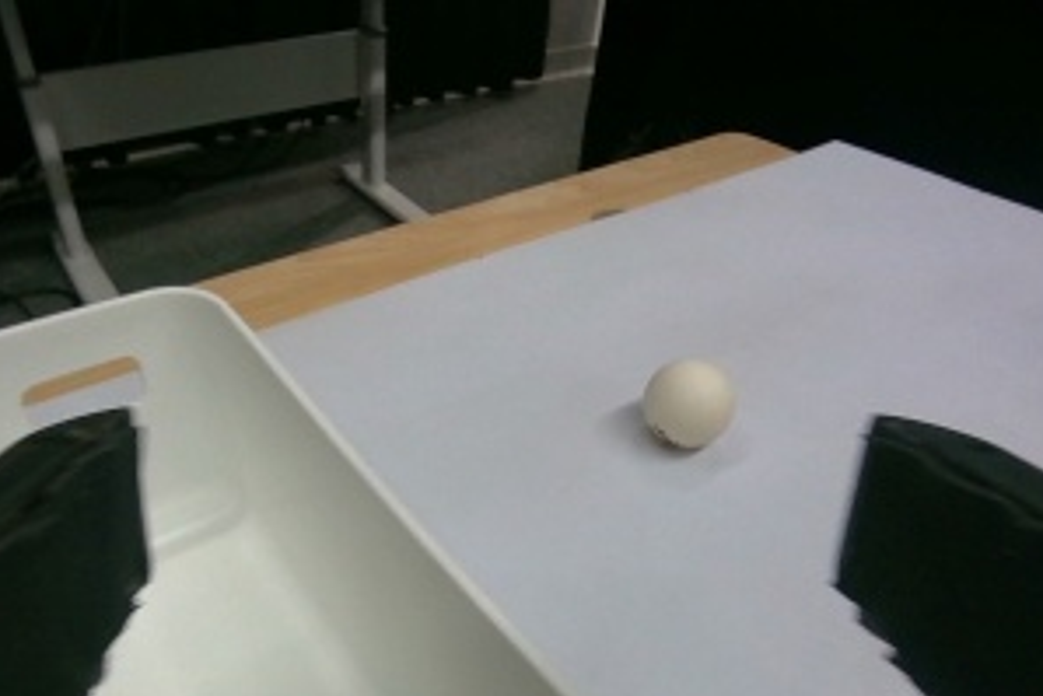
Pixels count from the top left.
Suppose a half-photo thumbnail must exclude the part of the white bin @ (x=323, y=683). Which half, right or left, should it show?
right
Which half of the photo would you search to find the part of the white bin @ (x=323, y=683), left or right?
left
